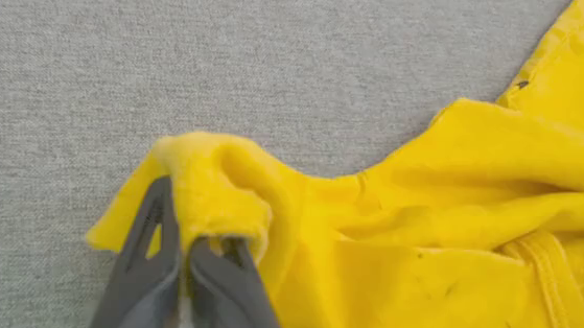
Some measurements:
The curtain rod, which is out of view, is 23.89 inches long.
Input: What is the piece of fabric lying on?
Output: The fabric is lying on a grey, textured surface.
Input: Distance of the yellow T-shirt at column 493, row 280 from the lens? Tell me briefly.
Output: 17.1 cm, roughly.
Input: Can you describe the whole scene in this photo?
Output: A crumpled yellow cloth, which looks like a garment, lies on a grey woven-looking surface. Dark gripper fingers at the bottom of the photo are holding a fold of the cloth.
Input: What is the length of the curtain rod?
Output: The curtain rod is 23.89 inches long.
